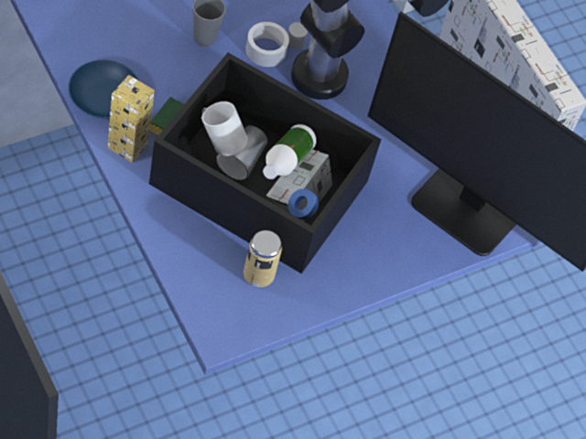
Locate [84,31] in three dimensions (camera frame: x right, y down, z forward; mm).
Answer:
(-490, -443, 3864)

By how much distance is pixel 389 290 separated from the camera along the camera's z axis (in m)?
3.604

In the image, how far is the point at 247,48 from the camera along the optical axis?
12.729 ft

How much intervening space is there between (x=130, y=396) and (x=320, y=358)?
53.8cm

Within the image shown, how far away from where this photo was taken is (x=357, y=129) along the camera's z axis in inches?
142.24

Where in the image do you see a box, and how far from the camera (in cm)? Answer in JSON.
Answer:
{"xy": [130, 118], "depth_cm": 355.7}

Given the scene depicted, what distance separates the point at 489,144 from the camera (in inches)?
139.07

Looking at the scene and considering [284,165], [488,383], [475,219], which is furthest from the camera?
[488,383]

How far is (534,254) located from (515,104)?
1.504 metres

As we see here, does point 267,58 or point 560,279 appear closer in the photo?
point 267,58

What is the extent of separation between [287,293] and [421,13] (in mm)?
734

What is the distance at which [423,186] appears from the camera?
3.753 metres

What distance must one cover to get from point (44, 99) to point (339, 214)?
1.365 metres

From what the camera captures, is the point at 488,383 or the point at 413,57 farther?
the point at 488,383

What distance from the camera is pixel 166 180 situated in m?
3.612

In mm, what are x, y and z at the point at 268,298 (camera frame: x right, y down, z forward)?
(-52, 171, 3549)

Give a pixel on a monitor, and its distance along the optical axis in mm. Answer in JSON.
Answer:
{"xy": [482, 148], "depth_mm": 3559}

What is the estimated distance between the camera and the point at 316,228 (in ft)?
11.351

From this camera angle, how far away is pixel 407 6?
5.234m
